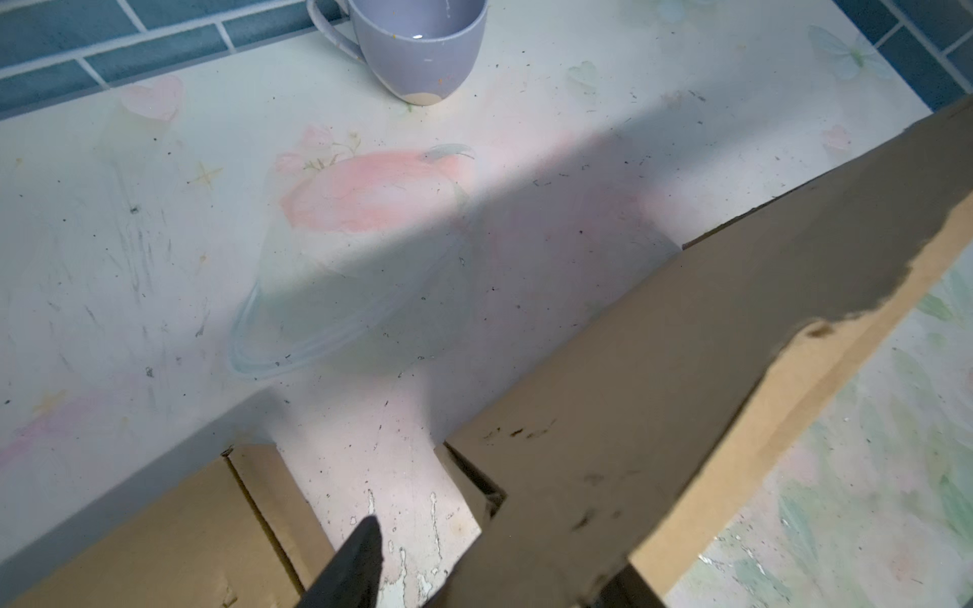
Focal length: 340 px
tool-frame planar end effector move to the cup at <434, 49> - Left 27 millimetres; up 154 millimetres
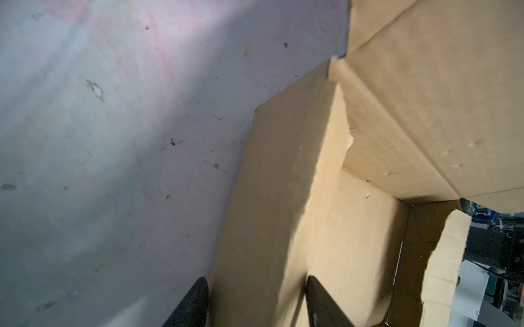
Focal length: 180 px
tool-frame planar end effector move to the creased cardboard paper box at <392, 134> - Right 75 millimetres; up 63 millimetres
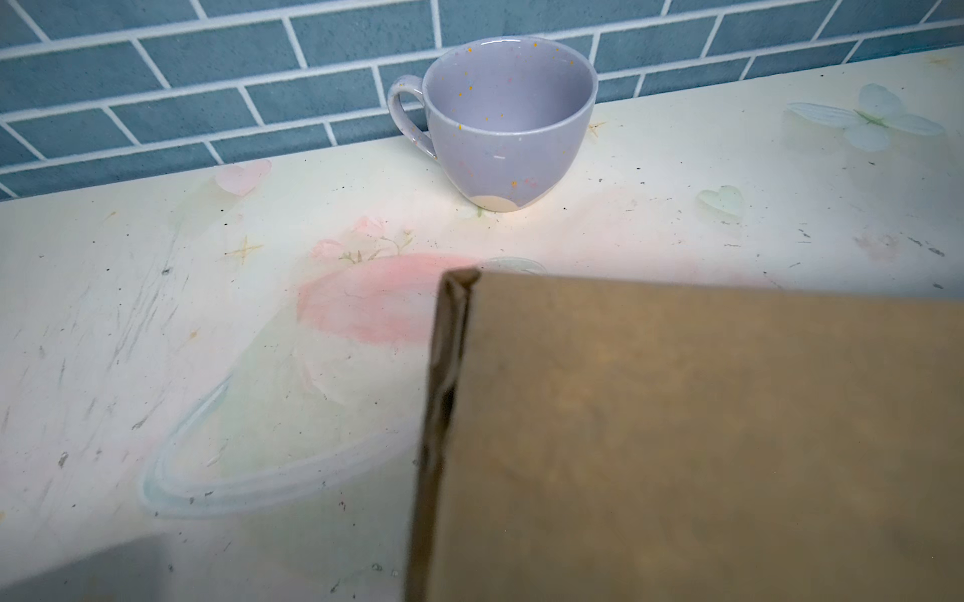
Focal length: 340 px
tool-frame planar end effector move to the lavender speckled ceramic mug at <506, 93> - Right 36 millimetres; up 126 millimetres
